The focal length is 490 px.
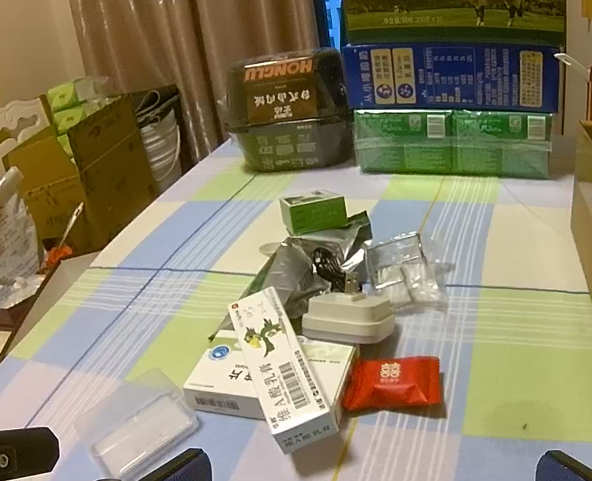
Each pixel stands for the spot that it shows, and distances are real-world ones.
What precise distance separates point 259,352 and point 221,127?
1.627 meters

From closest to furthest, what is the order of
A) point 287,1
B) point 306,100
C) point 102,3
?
point 306,100 < point 287,1 < point 102,3

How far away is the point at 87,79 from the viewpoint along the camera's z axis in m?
1.486

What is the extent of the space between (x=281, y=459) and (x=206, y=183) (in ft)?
1.796

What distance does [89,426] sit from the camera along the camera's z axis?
0.374 metres

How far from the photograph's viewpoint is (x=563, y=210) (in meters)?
0.533

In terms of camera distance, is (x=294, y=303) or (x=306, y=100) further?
(x=306, y=100)

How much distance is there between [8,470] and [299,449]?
21.3 centimetres

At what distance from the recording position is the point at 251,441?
13.12 inches

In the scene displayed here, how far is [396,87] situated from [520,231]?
0.255 meters

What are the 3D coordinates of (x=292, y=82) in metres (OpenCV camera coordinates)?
(-0.010, -0.225, 0.681)

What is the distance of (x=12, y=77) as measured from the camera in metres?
1.707

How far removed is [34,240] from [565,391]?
1.289m

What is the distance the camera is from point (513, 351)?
35.9 cm

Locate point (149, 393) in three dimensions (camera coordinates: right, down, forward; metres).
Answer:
(-0.127, 0.124, 0.395)

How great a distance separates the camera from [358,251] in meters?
0.486

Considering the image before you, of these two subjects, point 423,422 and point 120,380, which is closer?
point 423,422

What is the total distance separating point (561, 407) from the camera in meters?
0.299

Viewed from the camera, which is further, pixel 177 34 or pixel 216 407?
pixel 177 34

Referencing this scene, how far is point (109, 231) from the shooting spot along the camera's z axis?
54.53 inches

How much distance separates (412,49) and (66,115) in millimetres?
1291

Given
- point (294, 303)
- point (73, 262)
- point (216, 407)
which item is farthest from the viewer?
point (73, 262)

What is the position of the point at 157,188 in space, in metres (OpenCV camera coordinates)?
(-0.488, -0.196, 1.715)
